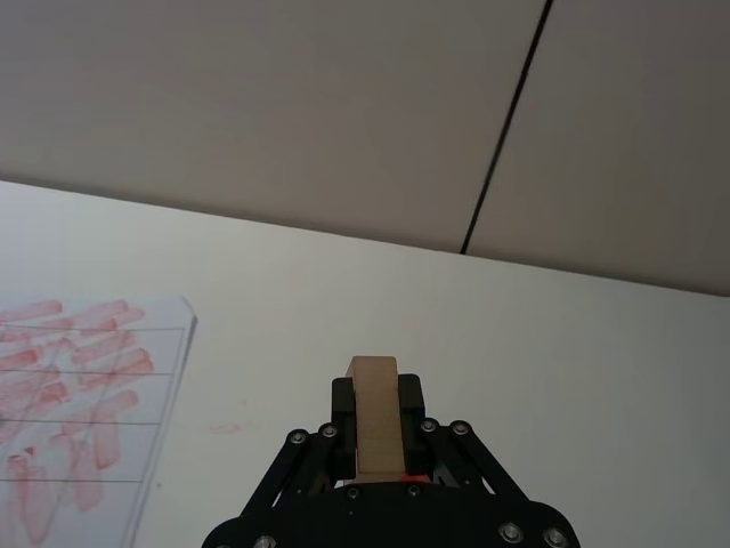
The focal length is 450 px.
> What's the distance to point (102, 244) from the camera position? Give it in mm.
341 mm
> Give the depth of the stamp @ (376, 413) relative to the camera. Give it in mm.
154 mm
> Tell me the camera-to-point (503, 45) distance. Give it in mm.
259 mm
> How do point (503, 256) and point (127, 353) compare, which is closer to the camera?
Point (127, 353)
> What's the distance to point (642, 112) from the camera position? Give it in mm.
271 mm
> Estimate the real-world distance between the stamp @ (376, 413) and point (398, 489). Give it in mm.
45 mm
